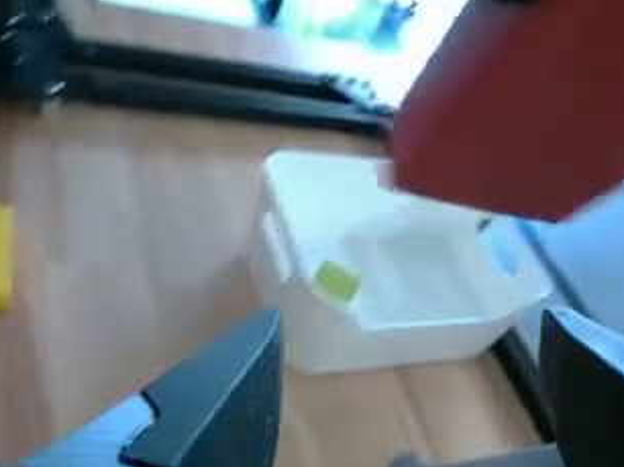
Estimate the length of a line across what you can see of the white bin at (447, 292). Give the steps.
Physical size ≈ 21.4 cm
Edges: (251, 262), (537, 262)
Size in pixels = 537 − 251 = 286 px
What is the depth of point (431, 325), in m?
0.446
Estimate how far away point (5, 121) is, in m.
0.498
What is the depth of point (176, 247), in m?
0.477
